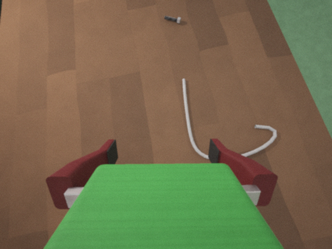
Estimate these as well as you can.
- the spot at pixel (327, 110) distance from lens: 1.170 metres
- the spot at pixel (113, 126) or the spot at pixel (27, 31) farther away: the spot at pixel (27, 31)
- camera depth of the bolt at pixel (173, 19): 0.281 metres
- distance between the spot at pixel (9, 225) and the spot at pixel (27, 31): 0.349 metres
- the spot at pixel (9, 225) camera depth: 0.218 metres
